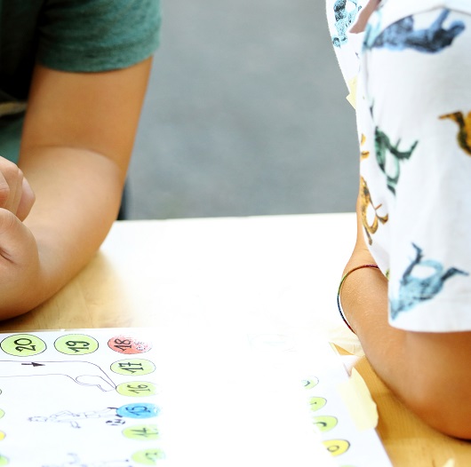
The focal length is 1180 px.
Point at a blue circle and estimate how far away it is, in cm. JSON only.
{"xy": [139, 410], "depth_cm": 79.7}
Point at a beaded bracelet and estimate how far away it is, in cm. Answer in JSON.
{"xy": [340, 288], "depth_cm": 94.1}
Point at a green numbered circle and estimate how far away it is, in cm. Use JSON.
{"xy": [75, 344], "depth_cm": 87.0}
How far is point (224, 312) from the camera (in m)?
0.97
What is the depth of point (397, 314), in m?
0.76
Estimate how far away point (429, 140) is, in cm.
73.4
